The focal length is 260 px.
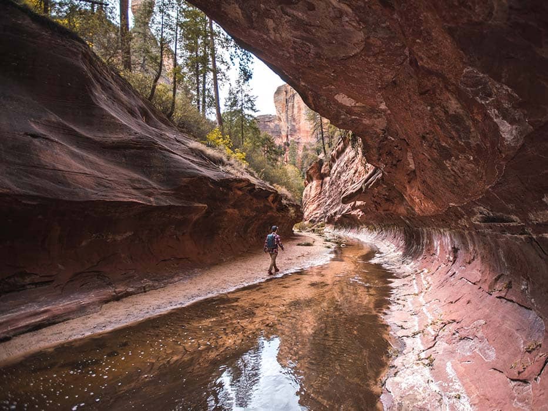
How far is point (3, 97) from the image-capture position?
21.1ft

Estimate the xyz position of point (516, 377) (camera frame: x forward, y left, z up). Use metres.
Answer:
(3.11, -2.85, -2.02)

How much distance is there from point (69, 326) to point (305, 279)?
7108mm

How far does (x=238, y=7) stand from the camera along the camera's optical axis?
452cm

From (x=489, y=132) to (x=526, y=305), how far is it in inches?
100

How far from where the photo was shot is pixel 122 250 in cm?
849

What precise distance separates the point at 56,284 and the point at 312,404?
6.77m

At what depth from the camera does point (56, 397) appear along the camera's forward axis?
361 cm

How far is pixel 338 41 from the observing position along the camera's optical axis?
4172 millimetres

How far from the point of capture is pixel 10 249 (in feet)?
20.0

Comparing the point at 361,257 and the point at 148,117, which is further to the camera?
the point at 361,257

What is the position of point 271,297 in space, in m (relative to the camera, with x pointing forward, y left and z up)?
(7.93, 0.09, -2.77)

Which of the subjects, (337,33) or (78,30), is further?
(78,30)

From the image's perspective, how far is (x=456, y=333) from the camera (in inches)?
182

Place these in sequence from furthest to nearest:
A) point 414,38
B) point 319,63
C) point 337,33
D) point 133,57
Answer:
point 133,57, point 319,63, point 337,33, point 414,38

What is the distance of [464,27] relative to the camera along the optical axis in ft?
8.19

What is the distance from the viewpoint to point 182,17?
18469 millimetres

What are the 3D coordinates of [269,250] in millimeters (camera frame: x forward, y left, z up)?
(11367, 202, -1931)

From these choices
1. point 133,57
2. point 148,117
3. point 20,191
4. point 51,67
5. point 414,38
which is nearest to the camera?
point 414,38

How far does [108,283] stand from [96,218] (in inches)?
75.6

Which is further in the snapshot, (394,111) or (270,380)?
(394,111)

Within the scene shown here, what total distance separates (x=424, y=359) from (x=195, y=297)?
6.11m

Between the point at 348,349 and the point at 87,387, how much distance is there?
13.6ft
